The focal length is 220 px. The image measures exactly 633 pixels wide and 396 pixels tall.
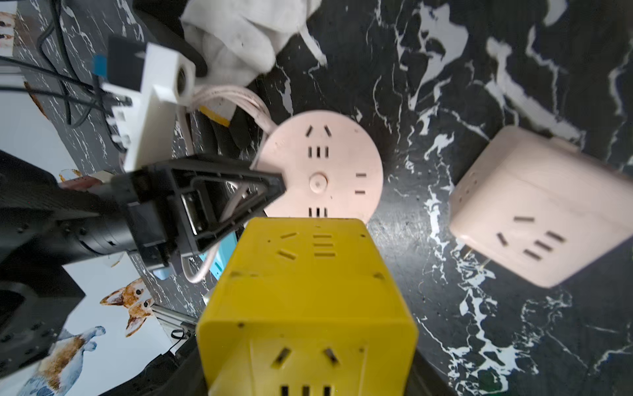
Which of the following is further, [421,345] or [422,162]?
[422,162]

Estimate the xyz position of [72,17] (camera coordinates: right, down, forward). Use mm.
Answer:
(-371, -269, 349)

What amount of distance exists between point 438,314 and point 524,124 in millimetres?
171

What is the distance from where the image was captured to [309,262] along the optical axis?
0.259 feet

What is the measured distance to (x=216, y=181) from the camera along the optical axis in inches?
6.50

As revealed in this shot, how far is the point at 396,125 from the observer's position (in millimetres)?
175

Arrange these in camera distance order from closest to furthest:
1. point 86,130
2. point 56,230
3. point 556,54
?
point 556,54 → point 56,230 → point 86,130

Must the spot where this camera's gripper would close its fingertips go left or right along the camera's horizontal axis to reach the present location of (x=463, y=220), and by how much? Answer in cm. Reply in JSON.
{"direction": "right", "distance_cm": 8.8}

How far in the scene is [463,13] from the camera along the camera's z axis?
13.4cm

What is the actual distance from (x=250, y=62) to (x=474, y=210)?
0.20m

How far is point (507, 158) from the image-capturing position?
0.11m

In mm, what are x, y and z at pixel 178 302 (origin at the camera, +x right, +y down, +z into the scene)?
(-354, 259, 604)

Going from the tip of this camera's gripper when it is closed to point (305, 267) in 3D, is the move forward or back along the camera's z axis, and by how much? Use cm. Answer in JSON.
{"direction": "back", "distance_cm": 1.9}

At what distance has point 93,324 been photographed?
0.65m

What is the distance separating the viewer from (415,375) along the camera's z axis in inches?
2.65

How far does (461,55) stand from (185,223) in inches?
8.23

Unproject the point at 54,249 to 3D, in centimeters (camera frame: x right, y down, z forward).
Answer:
(-18.4, 3.3, 16.0)

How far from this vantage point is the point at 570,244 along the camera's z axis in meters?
0.10

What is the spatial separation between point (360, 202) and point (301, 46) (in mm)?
133

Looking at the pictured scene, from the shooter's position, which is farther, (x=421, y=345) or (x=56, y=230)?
(x=56, y=230)

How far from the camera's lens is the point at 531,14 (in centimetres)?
12.2

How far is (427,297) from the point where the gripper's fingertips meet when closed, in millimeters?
175

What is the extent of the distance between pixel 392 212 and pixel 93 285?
874 mm

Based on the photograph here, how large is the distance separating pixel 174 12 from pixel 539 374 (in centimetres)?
45.8

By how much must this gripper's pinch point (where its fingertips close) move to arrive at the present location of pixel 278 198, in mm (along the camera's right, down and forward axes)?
(-23, -52, 72)

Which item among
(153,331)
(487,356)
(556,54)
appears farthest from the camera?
(153,331)

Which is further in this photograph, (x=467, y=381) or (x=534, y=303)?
(x=534, y=303)
